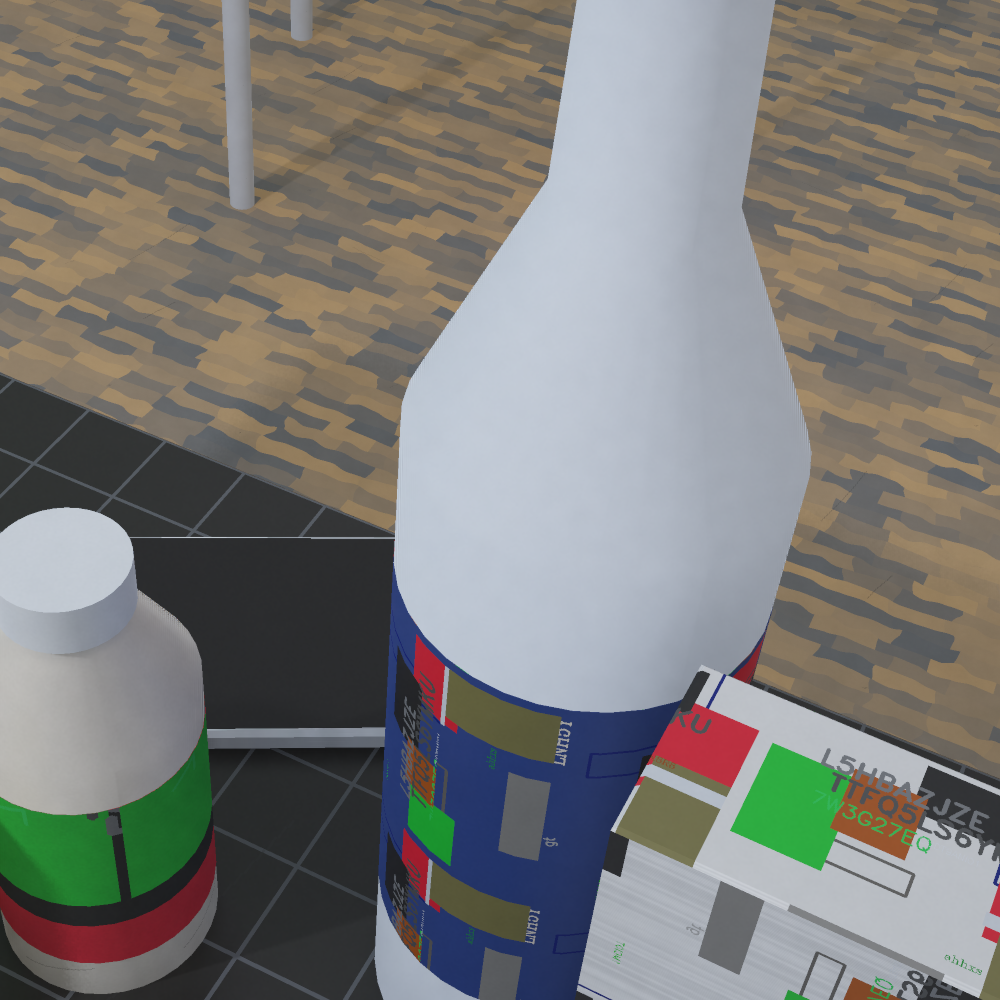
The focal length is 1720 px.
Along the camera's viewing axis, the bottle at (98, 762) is 37 cm out.
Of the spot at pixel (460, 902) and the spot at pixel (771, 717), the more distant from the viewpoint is the spot at pixel (460, 902).
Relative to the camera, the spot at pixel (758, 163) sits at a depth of 211 cm.
